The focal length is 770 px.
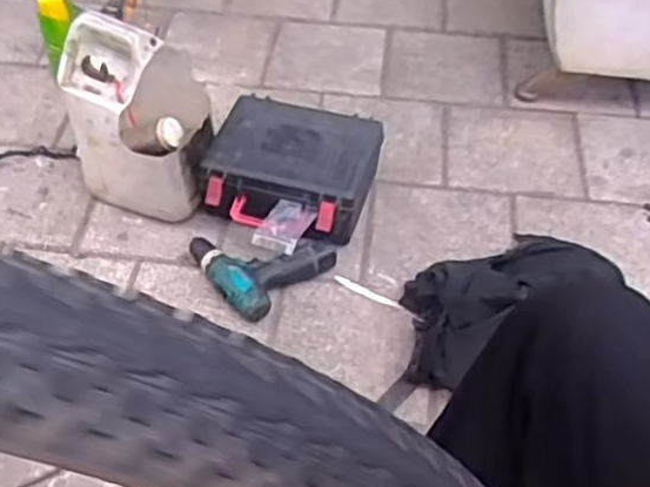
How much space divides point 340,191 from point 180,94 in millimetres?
378

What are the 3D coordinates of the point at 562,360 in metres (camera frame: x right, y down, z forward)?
(0.203, 0.102, 0.678)

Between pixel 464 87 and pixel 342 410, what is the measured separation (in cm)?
146.5

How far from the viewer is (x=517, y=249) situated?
1308 mm

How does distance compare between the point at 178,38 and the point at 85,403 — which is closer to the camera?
the point at 85,403

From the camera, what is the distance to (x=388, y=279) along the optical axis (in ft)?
4.182

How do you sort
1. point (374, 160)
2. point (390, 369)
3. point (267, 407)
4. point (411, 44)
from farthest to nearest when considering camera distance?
point (411, 44) > point (374, 160) > point (390, 369) > point (267, 407)

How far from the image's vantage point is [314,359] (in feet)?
3.854

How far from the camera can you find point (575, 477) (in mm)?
663

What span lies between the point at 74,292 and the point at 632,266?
1257 millimetres

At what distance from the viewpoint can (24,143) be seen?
4.736 ft

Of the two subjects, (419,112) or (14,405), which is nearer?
(14,405)

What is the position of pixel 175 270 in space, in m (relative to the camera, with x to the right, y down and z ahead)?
(-0.254, 0.046, 1.292)

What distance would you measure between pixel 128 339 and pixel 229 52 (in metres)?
1.538

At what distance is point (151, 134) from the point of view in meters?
1.341

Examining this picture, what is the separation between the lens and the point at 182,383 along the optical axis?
0.643 ft

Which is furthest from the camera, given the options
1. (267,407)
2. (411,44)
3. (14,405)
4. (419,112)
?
(411,44)

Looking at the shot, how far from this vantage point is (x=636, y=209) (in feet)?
4.537

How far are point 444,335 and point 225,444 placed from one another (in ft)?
3.093

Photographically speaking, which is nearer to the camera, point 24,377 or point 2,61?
point 24,377

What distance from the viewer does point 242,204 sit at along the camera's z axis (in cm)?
127.4

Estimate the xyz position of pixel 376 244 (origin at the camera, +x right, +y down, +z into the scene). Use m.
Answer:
(0.087, 0.003, 1.323)

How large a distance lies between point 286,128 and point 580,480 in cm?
82.0
